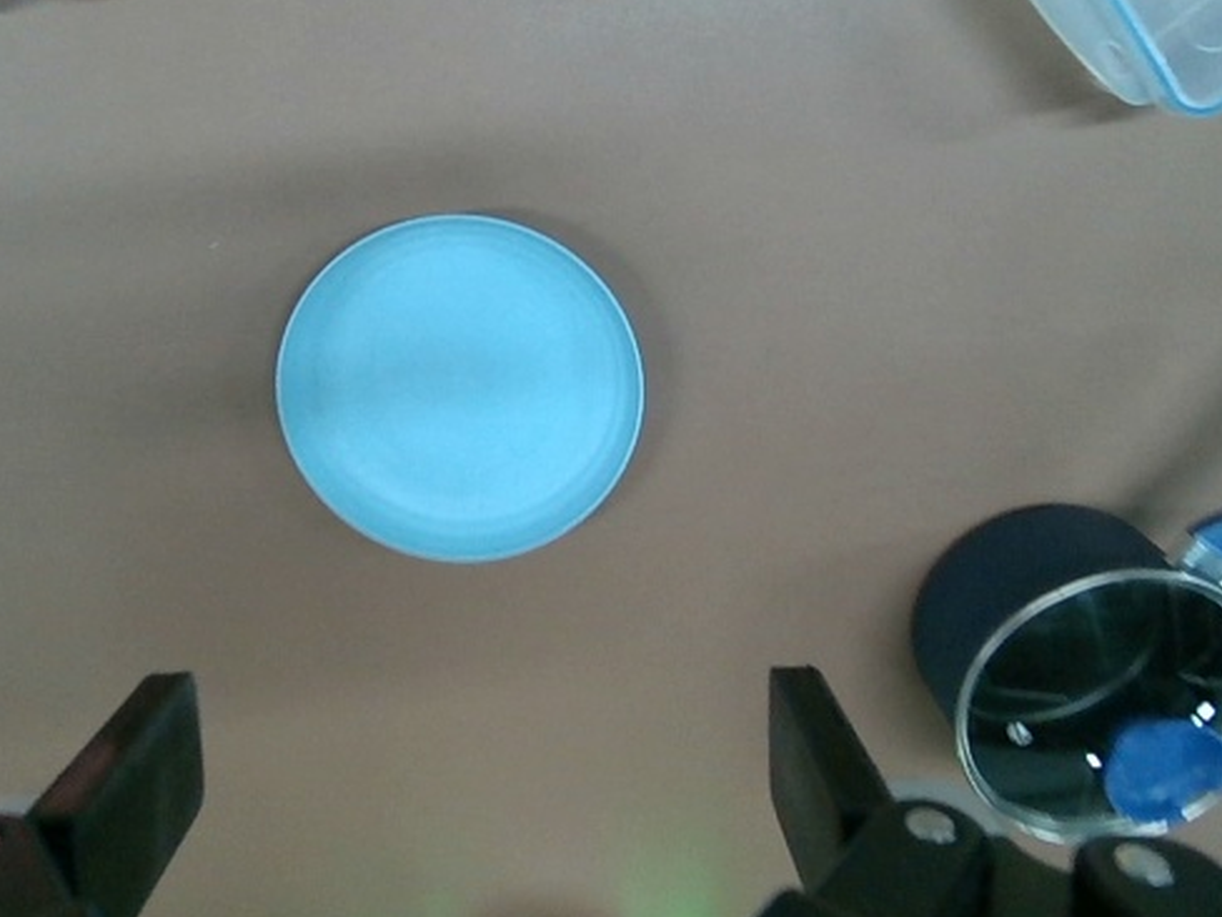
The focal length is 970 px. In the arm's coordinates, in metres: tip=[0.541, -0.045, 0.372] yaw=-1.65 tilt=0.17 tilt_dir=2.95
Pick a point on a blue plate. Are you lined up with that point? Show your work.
Blue plate: pixel (459, 364)
Spot straight below the gripper: (536, 247)
Error right in the image: about -0.044 m
Error up in the image: about -0.067 m
Image right, in the arm's axes = (cos(yaw), sin(yaw)) = (cos(-1.65), sin(-1.65)) = (-0.079, -0.997)
Image up, in the arm's axes = (-sin(yaw), cos(yaw)) = (0.997, -0.079)
Move = error right * image right + error up * image up = -0.044 * (-0.079, -0.997) + (-0.067) * (0.997, -0.079) = (-0.063, 0.049) m
New position = tip + move = (0.541, -0.045) + (-0.063, 0.049) = (0.478, 0.004) m
Distance to move = sqrt((-0.063)^2 + 0.049^2) = 0.080 m
Lined up (within 0.02 m)? 0.080 >= 0.02, so no
